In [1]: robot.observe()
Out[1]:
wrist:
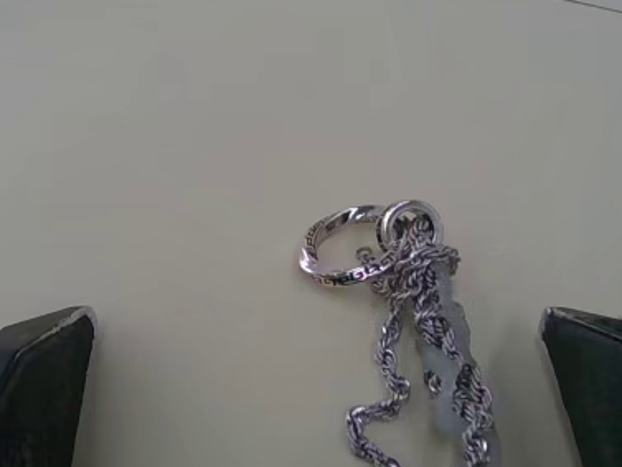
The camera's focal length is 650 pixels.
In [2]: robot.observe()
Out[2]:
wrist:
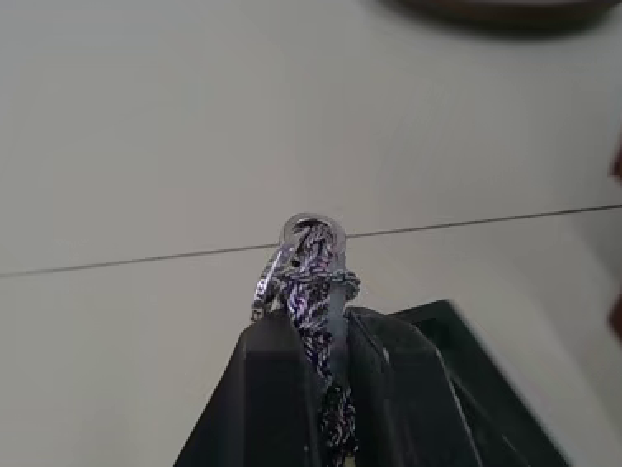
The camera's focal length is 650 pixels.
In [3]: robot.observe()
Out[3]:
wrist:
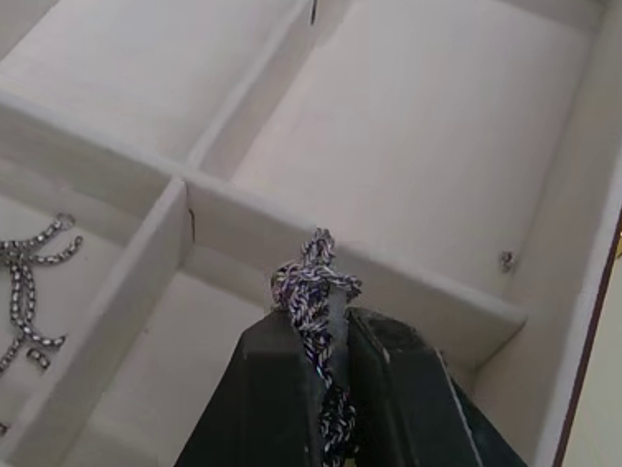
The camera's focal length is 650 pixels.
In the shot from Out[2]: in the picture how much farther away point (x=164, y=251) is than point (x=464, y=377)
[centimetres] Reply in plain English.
The offset in depth of point (x=164, y=251) relative to point (x=464, y=377) is 6.9 cm.
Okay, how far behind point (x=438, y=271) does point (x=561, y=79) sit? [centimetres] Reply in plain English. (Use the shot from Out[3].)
The extra depth of point (x=561, y=79) over point (x=438, y=271) is 4.1 cm.
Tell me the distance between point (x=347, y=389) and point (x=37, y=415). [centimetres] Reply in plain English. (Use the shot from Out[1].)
The vector from point (x=347, y=389) to point (x=37, y=415) has a length of 4.9 cm.
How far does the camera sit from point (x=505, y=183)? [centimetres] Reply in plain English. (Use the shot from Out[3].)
Point (x=505, y=183) lies at roughly 18.8 cm from the camera.
